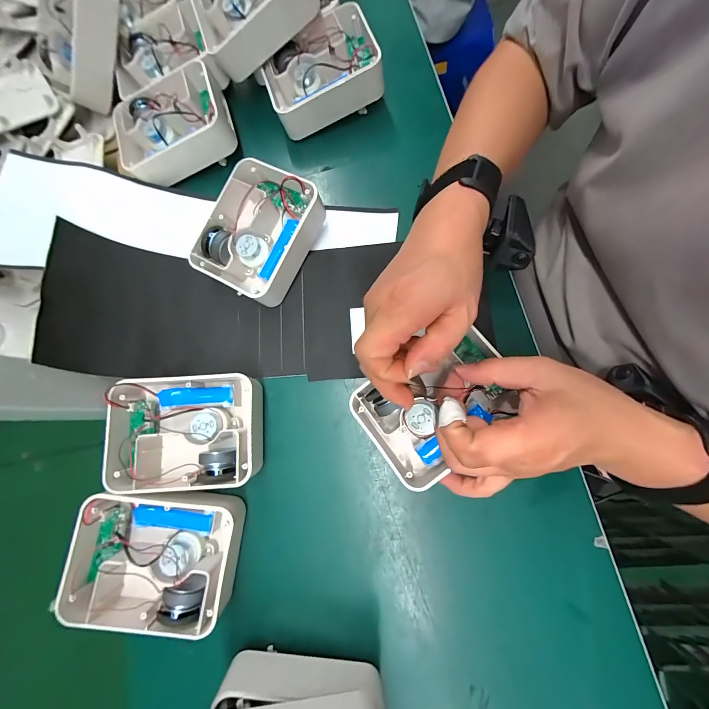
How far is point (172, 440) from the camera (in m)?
0.265
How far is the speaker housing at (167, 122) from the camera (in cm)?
35.9
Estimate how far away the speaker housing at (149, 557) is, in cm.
27.2
